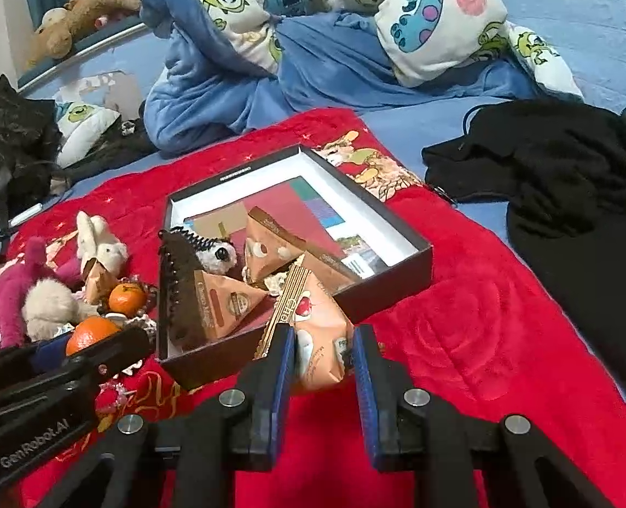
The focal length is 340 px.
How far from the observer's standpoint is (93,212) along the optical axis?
60.5 cm

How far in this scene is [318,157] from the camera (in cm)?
43.2

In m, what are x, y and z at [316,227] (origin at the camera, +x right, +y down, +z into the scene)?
(0.003, -0.027, 0.347)

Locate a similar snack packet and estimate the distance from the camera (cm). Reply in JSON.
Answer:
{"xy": [319, 336], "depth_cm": 12.2}

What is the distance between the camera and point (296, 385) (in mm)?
116

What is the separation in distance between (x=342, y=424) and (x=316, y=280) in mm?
100

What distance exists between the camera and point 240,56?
740mm

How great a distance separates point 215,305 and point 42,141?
4.101 feet

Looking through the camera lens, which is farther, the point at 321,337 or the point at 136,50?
the point at 136,50

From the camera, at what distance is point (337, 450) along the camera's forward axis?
16.9 centimetres

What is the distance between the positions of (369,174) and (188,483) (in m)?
0.409

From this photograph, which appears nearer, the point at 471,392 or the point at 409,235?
the point at 471,392

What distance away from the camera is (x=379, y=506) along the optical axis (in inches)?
5.36

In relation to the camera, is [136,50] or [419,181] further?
[136,50]

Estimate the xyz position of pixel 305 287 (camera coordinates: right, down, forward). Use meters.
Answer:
(-0.003, 0.014, 0.140)

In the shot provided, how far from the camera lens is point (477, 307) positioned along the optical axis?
21.0cm

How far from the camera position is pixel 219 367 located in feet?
0.722

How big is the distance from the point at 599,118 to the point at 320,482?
1.471 feet
